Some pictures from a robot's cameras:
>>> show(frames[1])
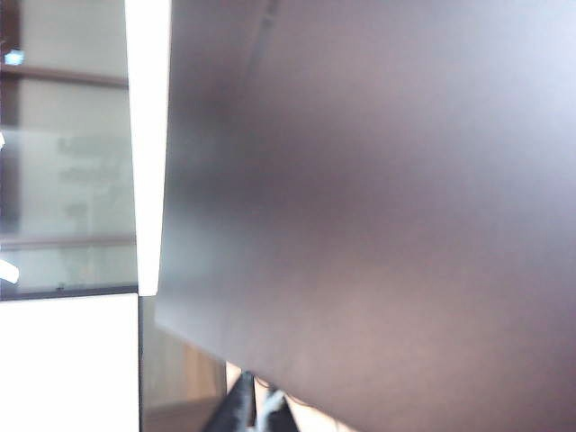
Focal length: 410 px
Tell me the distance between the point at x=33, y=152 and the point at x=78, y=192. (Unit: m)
Approx. 0.34 m.
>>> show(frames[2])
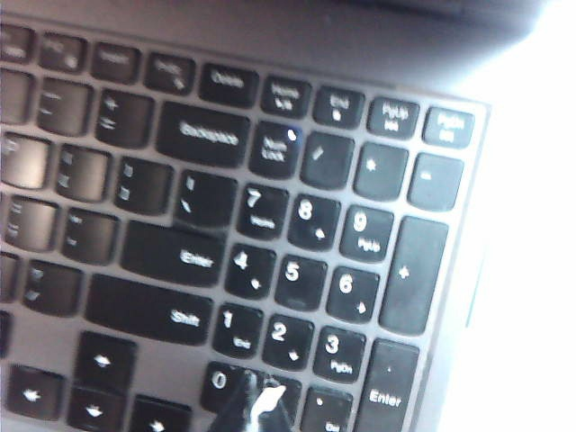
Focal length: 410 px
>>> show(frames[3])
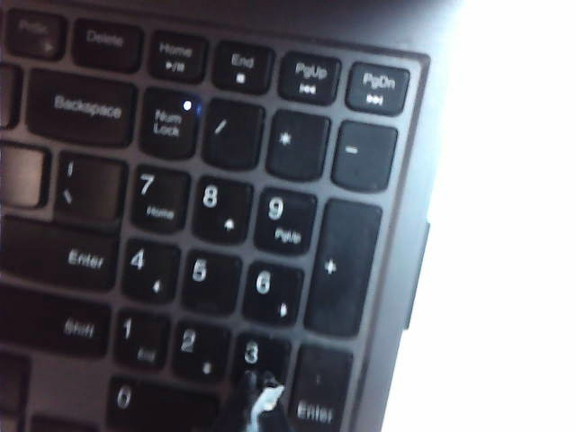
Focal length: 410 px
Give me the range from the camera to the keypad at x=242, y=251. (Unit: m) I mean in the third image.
Approx. 0.10 m.
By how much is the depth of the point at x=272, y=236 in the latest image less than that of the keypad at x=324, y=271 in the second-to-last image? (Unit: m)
0.02 m.
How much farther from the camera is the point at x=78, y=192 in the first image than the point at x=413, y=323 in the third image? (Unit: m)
2.36 m.
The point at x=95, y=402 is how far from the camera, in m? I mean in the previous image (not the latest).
Approx. 0.13 m.
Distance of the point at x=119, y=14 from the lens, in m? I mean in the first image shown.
Approx. 2.61 m.
